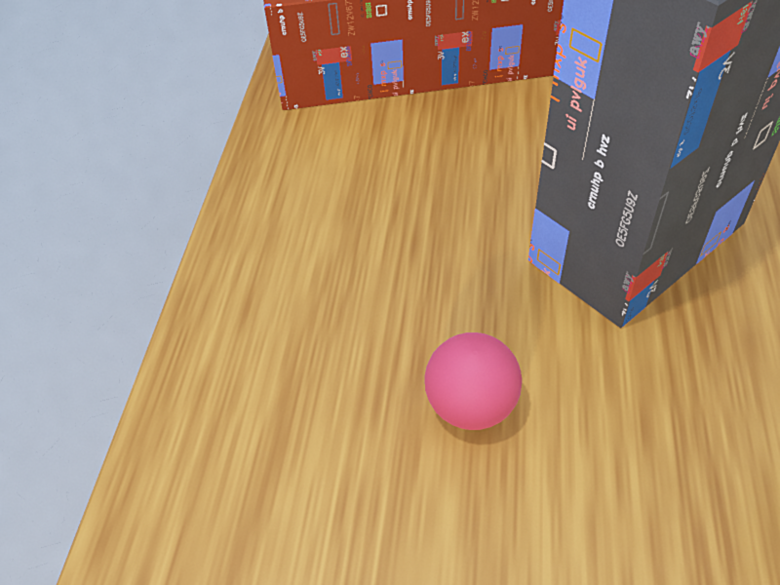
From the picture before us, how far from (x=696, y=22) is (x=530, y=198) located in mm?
178

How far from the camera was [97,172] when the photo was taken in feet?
4.80

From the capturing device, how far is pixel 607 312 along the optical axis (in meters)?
0.37

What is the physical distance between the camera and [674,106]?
275 millimetres

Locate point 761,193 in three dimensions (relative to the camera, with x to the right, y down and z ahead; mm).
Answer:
(195, -52, 419)

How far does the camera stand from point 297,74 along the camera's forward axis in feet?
1.51

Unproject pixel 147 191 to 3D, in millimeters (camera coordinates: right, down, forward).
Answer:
(-431, -180, 1424)

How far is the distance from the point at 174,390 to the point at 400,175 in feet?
0.56

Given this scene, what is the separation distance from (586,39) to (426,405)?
0.527 ft

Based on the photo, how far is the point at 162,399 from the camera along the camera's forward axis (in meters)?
0.35

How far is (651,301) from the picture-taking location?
37.5 cm

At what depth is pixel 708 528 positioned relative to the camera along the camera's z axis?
306 mm

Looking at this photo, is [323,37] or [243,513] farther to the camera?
[323,37]

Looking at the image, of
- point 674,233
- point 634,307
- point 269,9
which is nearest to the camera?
point 674,233

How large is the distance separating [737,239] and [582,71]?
0.503 ft

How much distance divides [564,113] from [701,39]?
7.3cm

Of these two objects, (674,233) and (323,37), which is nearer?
(674,233)

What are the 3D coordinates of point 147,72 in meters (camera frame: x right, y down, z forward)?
(-0.501, -0.454, 1.654)

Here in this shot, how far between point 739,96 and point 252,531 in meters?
0.25

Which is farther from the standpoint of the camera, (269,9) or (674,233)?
(269,9)

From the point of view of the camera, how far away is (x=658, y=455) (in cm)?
32.6

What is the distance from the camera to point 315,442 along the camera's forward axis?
13.24 inches

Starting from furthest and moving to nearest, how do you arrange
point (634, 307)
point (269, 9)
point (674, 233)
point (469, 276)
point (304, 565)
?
1. point (269, 9)
2. point (469, 276)
3. point (634, 307)
4. point (674, 233)
5. point (304, 565)
